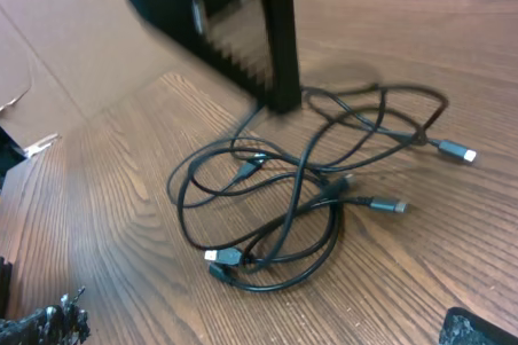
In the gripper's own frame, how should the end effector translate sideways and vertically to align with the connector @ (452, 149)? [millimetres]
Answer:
right: 167mm; down: 34mm
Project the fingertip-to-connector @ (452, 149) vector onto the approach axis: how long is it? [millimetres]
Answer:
approximately 243mm
